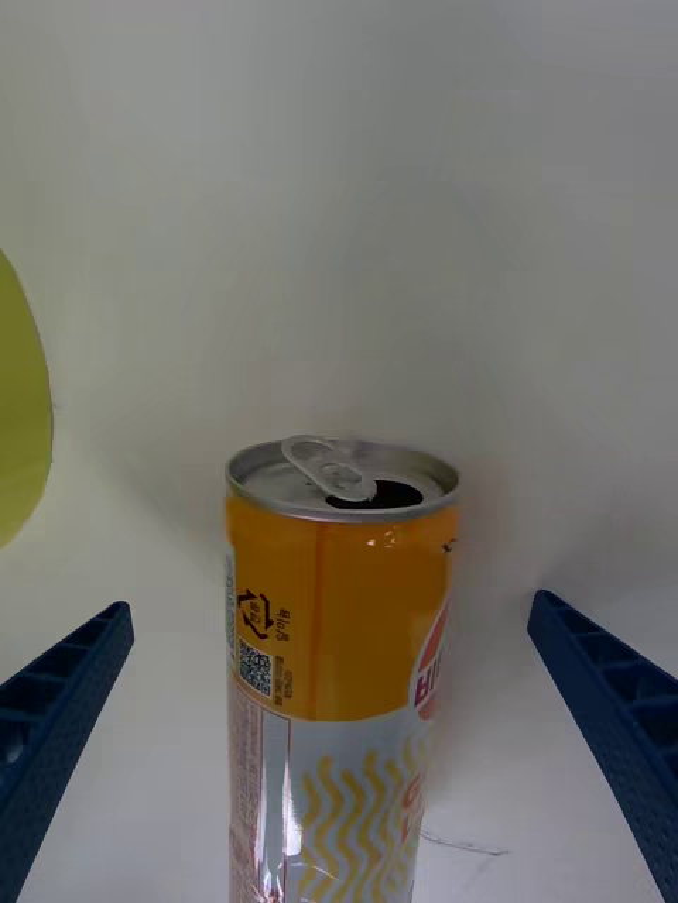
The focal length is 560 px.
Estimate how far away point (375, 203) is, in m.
0.133
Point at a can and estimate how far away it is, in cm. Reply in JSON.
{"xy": [338, 587], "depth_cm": 10.3}
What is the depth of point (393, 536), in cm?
10.2
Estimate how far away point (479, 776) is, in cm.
15.9
